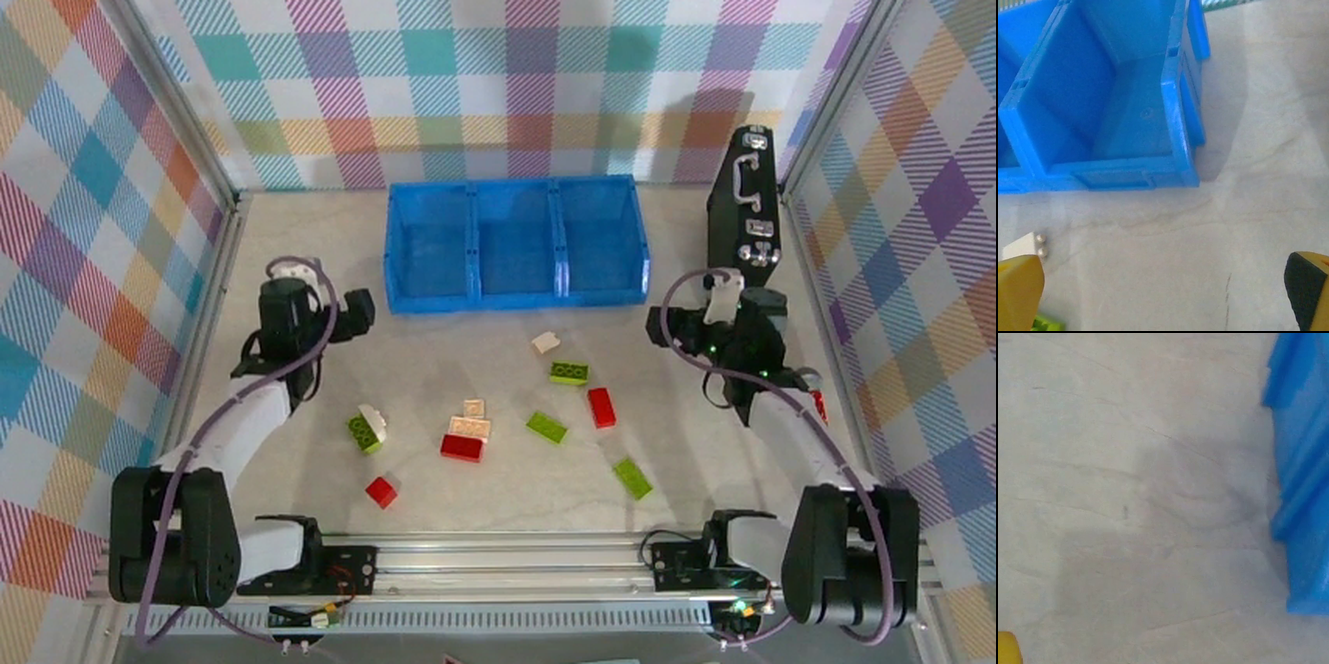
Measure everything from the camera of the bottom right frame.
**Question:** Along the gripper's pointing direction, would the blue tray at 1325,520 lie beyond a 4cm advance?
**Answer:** yes

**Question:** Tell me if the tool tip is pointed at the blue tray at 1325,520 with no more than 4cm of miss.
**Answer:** no

